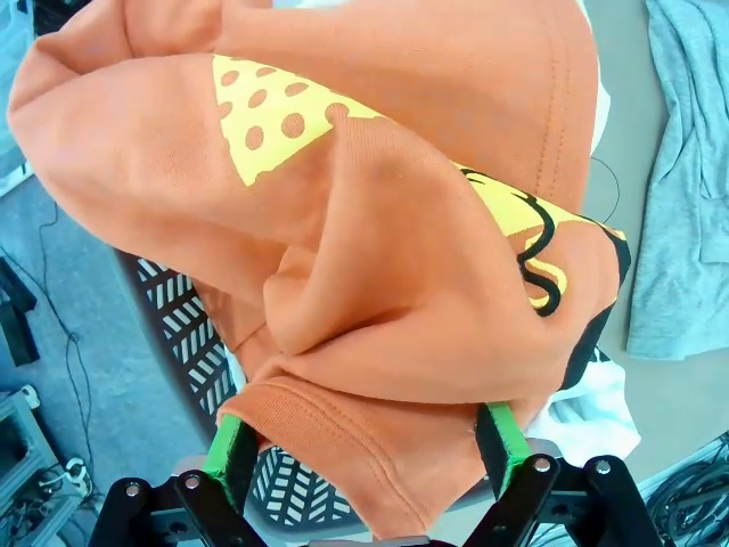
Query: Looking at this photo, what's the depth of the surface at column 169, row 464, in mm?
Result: 1417 millimetres.
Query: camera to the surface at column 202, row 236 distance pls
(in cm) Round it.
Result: 13 centimetres.
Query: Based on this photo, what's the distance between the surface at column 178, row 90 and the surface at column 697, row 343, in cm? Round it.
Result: 44 centimetres.
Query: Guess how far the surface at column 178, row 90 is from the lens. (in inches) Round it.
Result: 5 inches.
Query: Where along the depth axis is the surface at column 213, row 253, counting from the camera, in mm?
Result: 139 millimetres.
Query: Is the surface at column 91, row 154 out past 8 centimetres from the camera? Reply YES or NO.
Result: YES.
